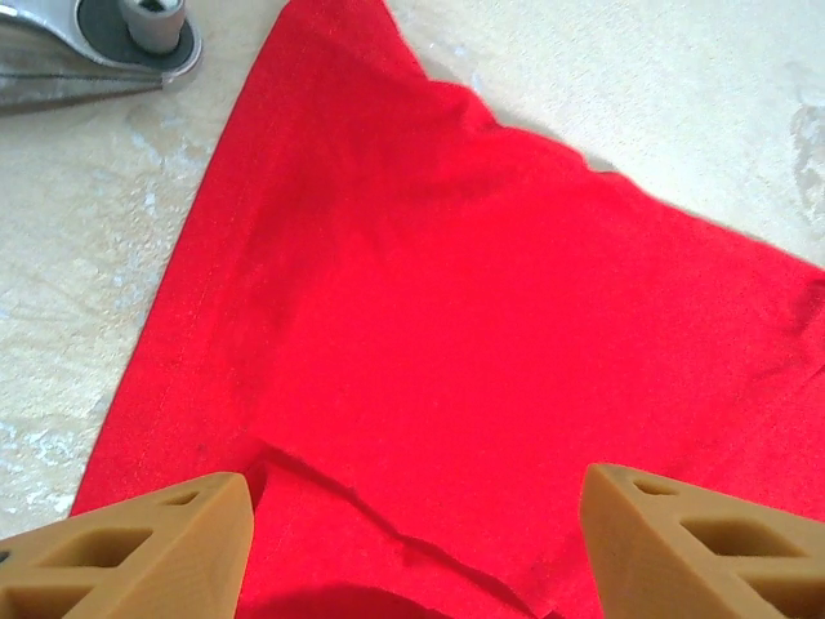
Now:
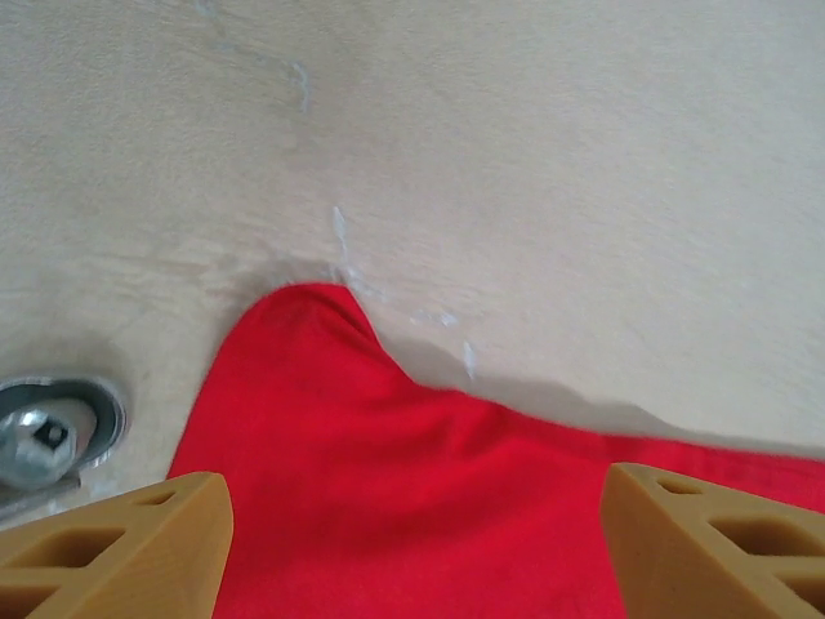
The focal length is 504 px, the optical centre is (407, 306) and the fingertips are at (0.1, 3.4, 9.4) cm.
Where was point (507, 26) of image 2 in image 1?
out of view
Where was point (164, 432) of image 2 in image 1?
[224, 87]
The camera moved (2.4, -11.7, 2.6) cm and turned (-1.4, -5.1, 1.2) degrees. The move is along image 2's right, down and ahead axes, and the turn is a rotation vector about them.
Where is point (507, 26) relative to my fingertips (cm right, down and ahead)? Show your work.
Same point in image 1: out of view, so can't triangulate
Estimated depth ≈ 18.5 cm
Right of the camera = (x - centre x) * depth / focal length = (507 - 407) * 18.5 / 504 = 3.7 cm
Down from the camera = (y - centre y) * depth / focal length = (26 - 306) * 18.5 / 504 = -10.3 cm
From the fingertips = (right, down, depth) - fingertips = (3.7, -10.3, 18.5) - (0.1, 3.4, 9.4) = (3.6, -13.7, 9.1) cm
If I closed now, would that point be between the fingertips? no
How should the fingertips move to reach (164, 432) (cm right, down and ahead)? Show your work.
Same point in image 1: (224, 87)
Lens distortion: small
Without the rotation = (224, 87) rotated by (1.4, 5.1, -1.2) degrees = (267, 82)
Disparity in y = 82 - 432 = -350 px
Pixels from centre = 82 - 306 = -224 px
Depth = (focal length * move down - pixels from centre * move ahead) / disparity = (504 * (-11.7) - (-224) * 2.6) / (-350) = (-5896.8 - (-582.4)) / (-350) = -5314.4 / (-350) = 15.2 cm
Right of the camera = (x - centre x) * depth / focal length = (164 - 407) * 15.2 / 504 = -7.3 cm
Down from the camera = (y - centre y) * depth / focal length = (432 - 306) * 15.2 / 504 = 3.8 cm
From the fingertips = (right, down, depth) - fingertips = (-7.3, 3.8, 15.2) - (0.1, 3.4, 9.4) = (-7.4, 0.4, 5.8) cm
If I closed now, would that point be between the fingertips? no
